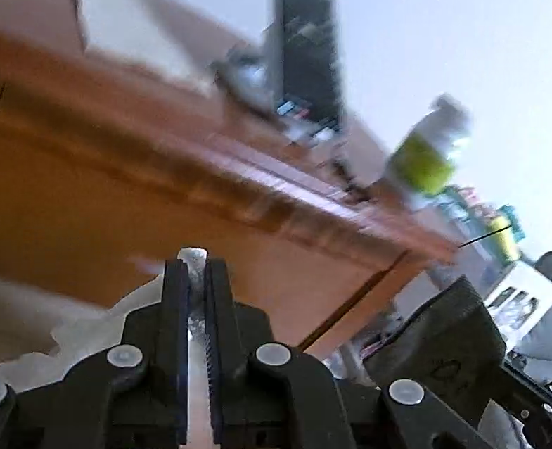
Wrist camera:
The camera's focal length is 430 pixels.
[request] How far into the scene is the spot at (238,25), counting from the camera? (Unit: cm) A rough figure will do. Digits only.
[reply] 56
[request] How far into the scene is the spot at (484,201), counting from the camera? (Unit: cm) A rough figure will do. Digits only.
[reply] 97
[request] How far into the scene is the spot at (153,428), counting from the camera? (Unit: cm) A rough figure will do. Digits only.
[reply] 7
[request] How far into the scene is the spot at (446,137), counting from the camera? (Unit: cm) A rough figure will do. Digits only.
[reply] 35
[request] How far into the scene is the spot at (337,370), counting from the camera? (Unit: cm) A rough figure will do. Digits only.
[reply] 97
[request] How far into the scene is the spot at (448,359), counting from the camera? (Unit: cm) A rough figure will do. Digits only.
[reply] 23
